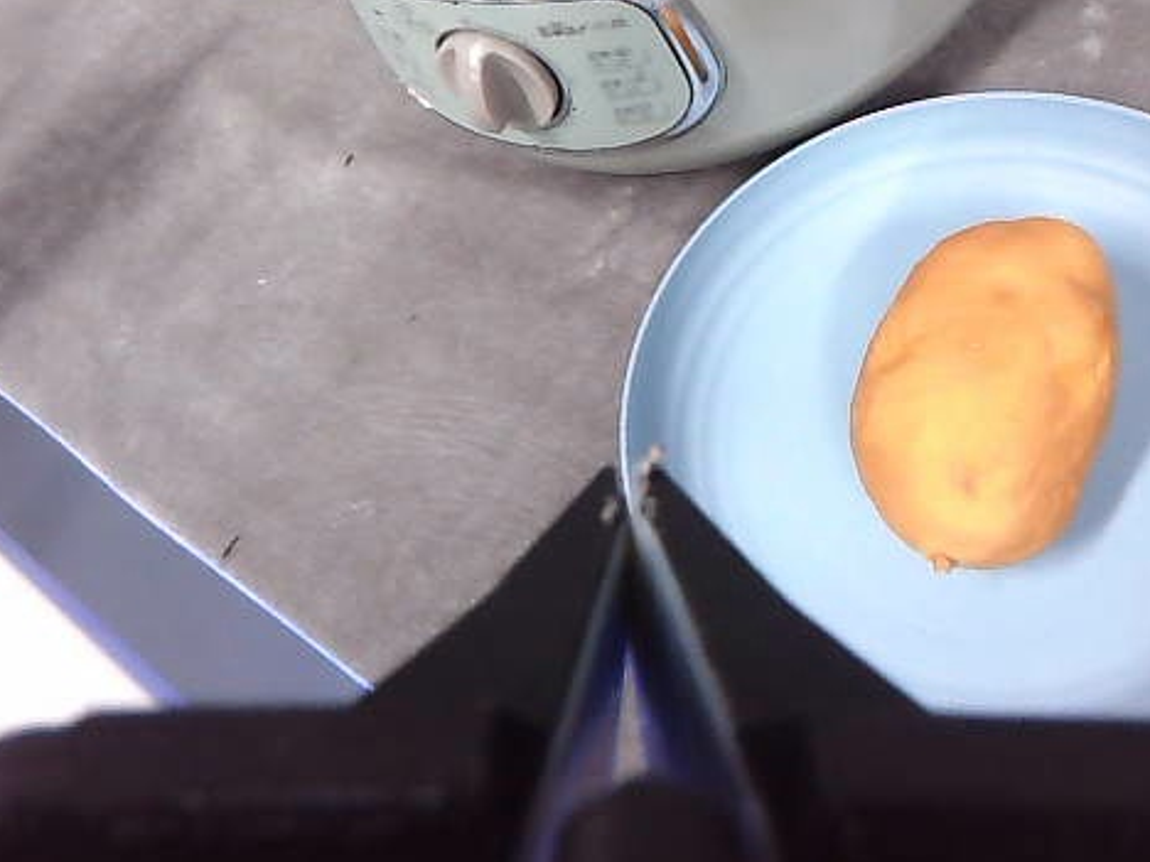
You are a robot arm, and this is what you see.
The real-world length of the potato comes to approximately 91 mm.
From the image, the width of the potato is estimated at 59 mm.
